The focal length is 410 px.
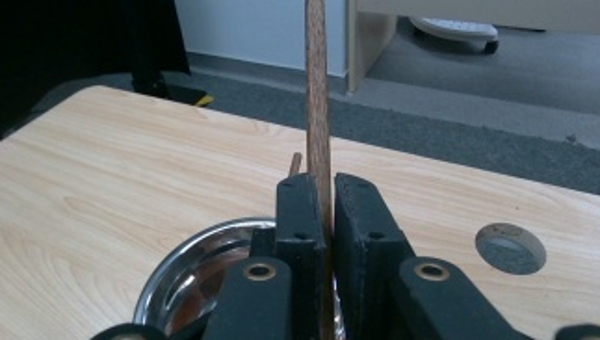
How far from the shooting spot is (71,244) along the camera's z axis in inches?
13.50

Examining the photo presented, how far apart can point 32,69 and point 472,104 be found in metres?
1.536

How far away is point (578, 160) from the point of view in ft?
4.088

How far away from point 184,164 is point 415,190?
0.229 metres

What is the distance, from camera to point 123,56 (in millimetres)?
1524

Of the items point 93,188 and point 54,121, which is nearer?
point 93,188

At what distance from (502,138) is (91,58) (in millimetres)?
1479

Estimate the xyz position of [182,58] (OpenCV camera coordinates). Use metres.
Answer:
(-0.459, -0.437, 1.579)

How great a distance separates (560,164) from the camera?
4.059 ft

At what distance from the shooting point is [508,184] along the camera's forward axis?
0.362 m

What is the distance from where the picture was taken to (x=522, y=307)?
27.5cm

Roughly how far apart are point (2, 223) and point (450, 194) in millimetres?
413

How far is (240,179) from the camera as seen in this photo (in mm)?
391

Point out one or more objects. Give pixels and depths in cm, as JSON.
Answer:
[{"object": "stick", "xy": [316, 71], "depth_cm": 13.2}, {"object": "bowl", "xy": [184, 281], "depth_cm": 26.5}]

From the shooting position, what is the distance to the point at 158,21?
1458 mm

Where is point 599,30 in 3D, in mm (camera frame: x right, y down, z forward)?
(841, -392, 1162)

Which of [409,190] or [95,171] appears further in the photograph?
[95,171]

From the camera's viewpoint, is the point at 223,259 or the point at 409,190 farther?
the point at 409,190
